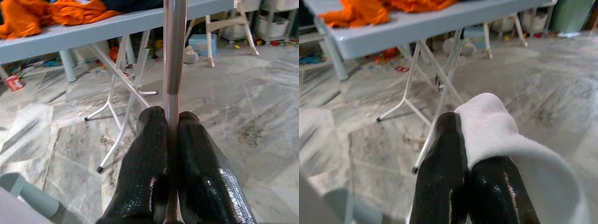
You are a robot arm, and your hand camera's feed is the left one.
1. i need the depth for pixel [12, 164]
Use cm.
115.8 cm
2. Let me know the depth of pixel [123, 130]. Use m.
1.029 m
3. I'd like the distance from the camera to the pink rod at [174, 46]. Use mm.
69 mm
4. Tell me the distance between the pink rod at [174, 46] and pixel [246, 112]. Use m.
1.319 m
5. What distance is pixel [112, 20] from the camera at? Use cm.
55.6 cm
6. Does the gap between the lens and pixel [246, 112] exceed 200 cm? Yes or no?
no
